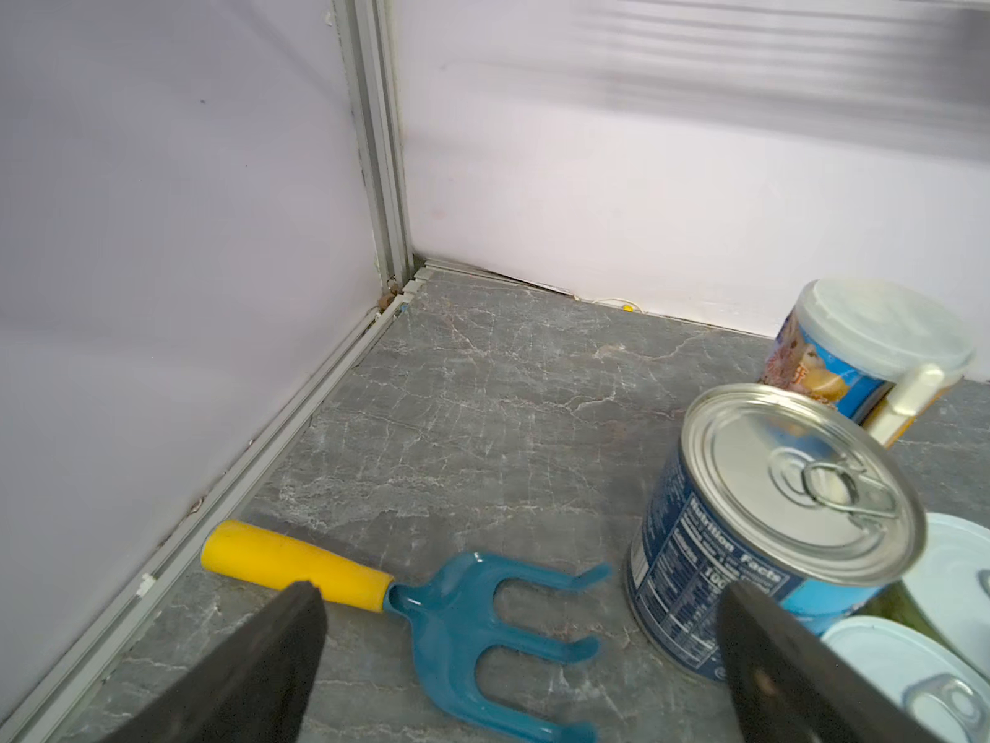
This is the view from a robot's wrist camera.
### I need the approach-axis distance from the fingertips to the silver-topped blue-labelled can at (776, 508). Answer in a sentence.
Ignoring sideways offset, the silver-topped blue-labelled can at (776, 508) is ahead of the fingertips along the tool axis by 2.1 inches.

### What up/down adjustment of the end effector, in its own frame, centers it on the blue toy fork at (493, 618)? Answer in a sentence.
The gripper's vertical error to the blue toy fork at (493, 618), expressed in its own frame, is 4.8 inches down.

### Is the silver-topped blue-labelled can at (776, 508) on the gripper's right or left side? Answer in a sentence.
Aligning the TCP with the silver-topped blue-labelled can at (776, 508) requires a shift to the right.

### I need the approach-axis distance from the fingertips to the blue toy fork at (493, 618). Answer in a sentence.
Ignoring sideways offset, the blue toy fork at (493, 618) is ahead of the fingertips along the tool axis by 3.1 inches.

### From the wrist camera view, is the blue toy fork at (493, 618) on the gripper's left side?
Yes.

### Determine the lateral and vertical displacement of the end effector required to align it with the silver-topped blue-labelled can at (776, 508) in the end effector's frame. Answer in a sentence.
Aligning the claw with the silver-topped blue-labelled can at (776, 508) in the gripper's own frame takes 3.8 inches right and 1.0 inches down.

